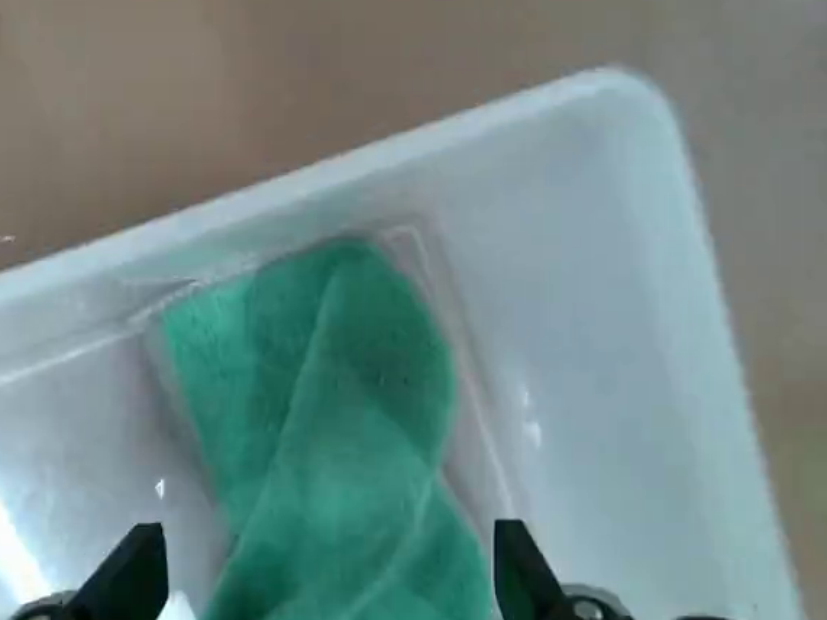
(1) Before approaching the green cloth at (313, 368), how far must I move horizontally and vertically to be lined up?
(1) 0.3 in left, 1.6 in down (2) 0.3 in left, 1.6 in up
Solution: 2
(2) What advance is still needed to bring the fingertips level with the green cloth?
(1) 0.9 in (2) 3.4 in (3) 1.7 in (4) 6.7 in
Solution: 1
